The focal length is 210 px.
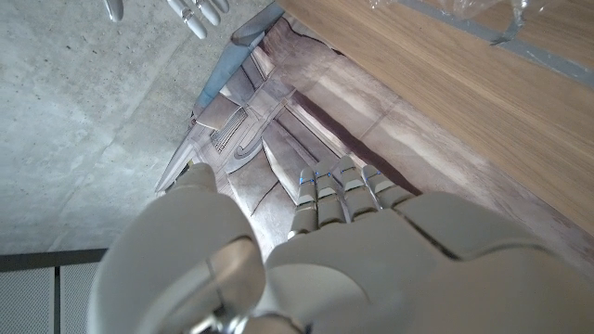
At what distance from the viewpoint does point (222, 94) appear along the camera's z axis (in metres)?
0.87

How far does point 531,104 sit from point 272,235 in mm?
562

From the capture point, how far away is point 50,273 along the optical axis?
102.0cm

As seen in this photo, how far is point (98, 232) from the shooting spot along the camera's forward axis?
3.692ft

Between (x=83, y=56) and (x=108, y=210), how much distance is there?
725 millimetres

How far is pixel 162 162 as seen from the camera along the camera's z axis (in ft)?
3.47

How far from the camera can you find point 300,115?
0.67 metres

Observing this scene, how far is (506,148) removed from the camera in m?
0.36

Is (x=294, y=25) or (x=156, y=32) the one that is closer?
(x=156, y=32)

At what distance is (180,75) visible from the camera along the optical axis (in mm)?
838

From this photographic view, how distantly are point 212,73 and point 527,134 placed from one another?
968 millimetres

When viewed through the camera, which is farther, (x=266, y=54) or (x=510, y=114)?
(x=266, y=54)

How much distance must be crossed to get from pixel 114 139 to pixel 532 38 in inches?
46.62

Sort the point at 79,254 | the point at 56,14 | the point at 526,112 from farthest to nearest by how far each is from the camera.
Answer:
the point at 79,254, the point at 56,14, the point at 526,112

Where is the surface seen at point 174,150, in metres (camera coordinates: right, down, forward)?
(-0.602, -0.102, 1.049)

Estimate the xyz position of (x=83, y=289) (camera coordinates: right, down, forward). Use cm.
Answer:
(-109.2, 55.8, 107.8)

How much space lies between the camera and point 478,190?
1.377 ft

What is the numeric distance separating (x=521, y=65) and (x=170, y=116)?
1071 millimetres

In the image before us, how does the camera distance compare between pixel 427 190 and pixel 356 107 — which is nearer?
pixel 427 190

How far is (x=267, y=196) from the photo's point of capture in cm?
62.4

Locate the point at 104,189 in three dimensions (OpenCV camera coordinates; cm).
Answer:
(-89.4, 7.5, 98.2)

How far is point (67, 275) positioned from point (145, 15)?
1230mm

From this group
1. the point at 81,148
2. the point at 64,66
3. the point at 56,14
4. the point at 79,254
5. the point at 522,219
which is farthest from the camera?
the point at 79,254
